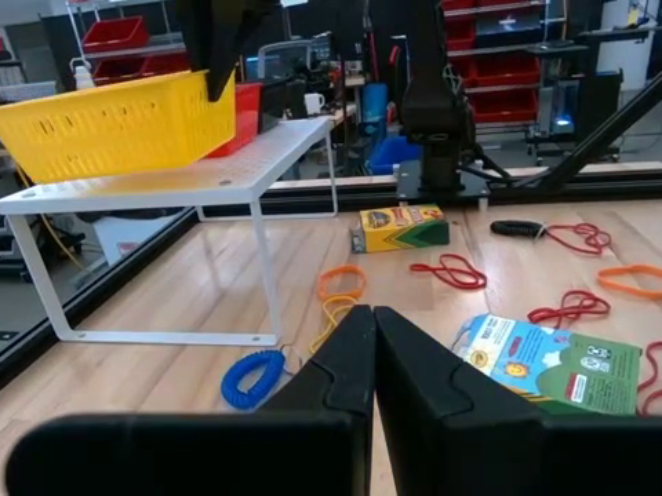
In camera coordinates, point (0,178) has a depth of 235 centimetres.
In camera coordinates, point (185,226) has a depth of 64 centimetres.
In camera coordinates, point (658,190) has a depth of 57 centimetres.
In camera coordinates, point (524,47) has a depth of 333 centimetres.
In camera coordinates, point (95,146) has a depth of 32 centimetres.
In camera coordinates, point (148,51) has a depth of 398 centimetres.
